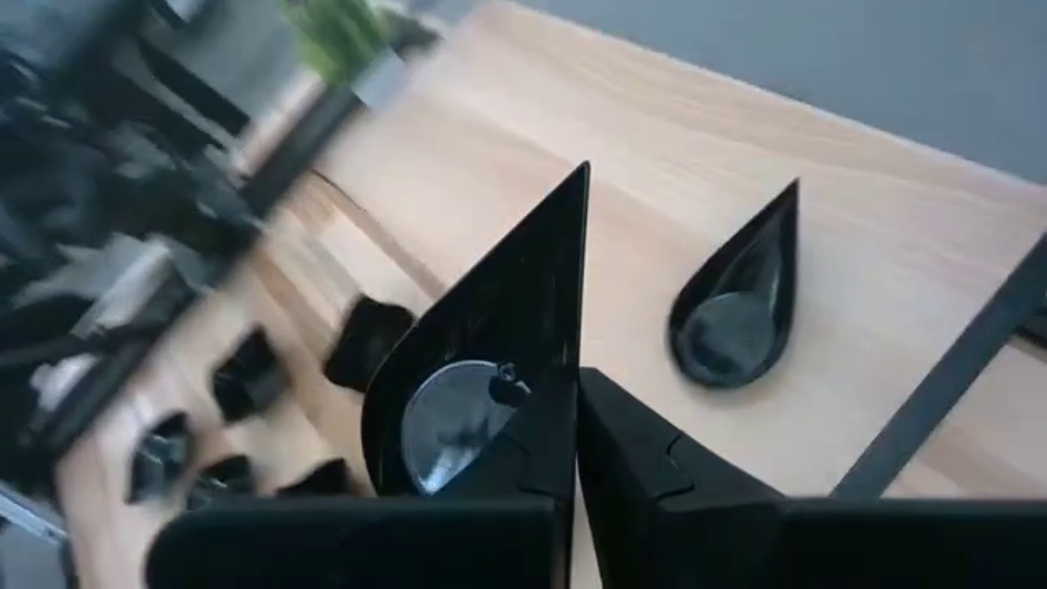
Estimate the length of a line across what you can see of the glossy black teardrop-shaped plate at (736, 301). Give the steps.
Real size ≈ 4.6 cm
Edges: (716, 252), (791, 327)
Apparent size = √((791 - 716)² + (327 - 252)²) = 106 px
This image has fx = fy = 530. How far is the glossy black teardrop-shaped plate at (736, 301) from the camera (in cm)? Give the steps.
Depth = focal length · real size / apparent size = 530 · 4.6 / 106 = 23.0 cm
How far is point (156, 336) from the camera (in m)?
0.705
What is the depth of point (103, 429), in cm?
67.8
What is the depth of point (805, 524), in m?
0.035
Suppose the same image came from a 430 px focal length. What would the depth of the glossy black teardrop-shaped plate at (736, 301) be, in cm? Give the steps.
Depth = focal length · real size / apparent size = 430 · 4.6 / 106 = 18.7 cm
